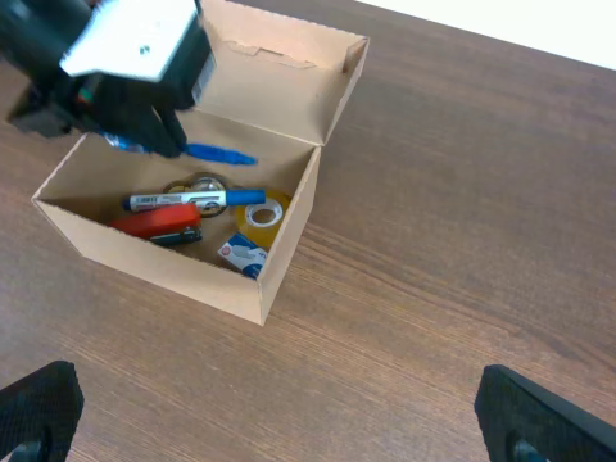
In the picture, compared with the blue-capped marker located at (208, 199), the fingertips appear lower.
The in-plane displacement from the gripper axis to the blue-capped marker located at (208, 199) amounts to 2.8 inches to the left and 2.7 inches down.
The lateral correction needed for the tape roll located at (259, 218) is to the left.
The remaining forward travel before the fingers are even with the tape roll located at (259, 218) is 12.1 inches.
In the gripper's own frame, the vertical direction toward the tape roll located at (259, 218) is down.
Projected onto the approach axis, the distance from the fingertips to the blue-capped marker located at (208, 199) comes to 12.1 inches.
